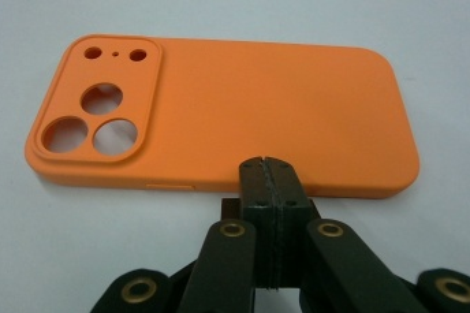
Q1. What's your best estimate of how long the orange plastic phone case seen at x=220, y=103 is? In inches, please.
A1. 5.8

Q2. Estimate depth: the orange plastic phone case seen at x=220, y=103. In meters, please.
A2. 0.117

